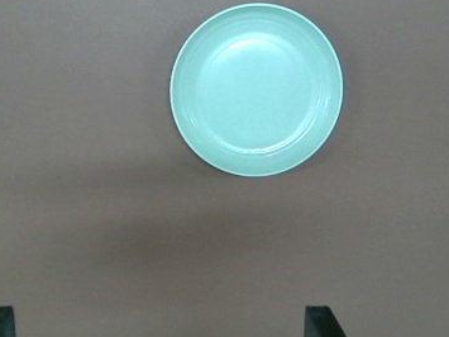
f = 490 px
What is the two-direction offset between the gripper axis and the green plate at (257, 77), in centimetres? 8.6 centimeters to the right, 8.8 centimeters up.
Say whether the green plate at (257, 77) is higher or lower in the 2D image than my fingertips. Higher.
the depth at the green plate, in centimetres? Approx. 57.5 centimeters.
